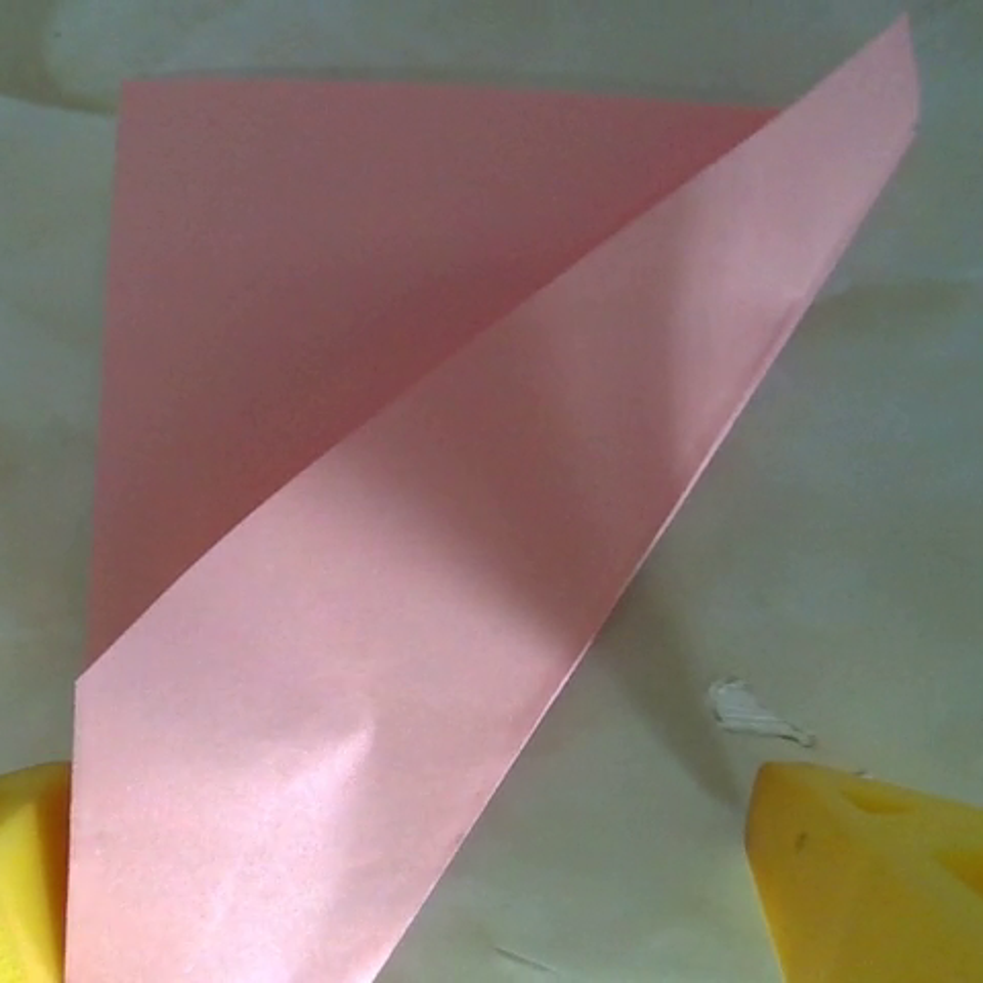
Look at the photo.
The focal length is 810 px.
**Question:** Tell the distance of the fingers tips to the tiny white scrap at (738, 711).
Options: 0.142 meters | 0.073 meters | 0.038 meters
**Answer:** 0.038 meters

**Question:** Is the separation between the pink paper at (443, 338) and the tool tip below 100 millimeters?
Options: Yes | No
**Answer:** Yes

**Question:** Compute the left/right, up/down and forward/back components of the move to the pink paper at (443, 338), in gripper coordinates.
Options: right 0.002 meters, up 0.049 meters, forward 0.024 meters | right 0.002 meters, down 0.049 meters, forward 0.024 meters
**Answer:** right 0.002 meters, up 0.049 meters, forward 0.024 meters

